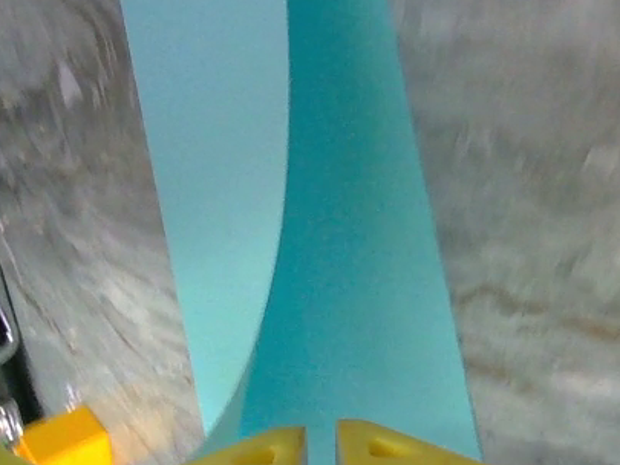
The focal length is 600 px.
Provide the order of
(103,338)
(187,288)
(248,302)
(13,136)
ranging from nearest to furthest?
(248,302)
(187,288)
(103,338)
(13,136)

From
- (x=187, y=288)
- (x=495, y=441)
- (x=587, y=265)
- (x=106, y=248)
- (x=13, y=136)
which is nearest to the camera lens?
(x=587, y=265)

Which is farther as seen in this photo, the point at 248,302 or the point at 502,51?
the point at 248,302

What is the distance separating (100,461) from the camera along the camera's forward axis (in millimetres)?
335

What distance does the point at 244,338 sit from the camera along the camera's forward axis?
186 mm

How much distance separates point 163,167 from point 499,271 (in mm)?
125

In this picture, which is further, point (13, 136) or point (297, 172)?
point (13, 136)

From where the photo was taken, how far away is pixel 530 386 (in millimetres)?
110

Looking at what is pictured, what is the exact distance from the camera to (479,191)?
10.7 cm

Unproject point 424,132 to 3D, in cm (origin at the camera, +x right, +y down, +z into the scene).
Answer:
(2.2, -1.9, 11.3)

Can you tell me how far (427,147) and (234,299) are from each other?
92mm

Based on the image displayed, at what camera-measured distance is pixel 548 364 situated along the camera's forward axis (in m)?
0.106

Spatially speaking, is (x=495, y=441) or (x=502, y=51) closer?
(x=502, y=51)

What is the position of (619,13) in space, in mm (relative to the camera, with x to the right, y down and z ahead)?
(43, -30, 82)

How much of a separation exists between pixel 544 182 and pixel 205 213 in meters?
0.111

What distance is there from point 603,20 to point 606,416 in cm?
6.4

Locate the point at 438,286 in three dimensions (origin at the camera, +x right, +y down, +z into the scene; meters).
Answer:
(0.026, 0.011, 0.120)

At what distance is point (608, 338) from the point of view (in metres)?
0.096

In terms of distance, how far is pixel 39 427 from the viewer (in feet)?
1.095

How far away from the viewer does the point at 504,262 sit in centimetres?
10.7

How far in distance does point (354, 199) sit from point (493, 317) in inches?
1.55

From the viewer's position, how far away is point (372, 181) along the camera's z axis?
0.414 feet

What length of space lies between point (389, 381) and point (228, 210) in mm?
68
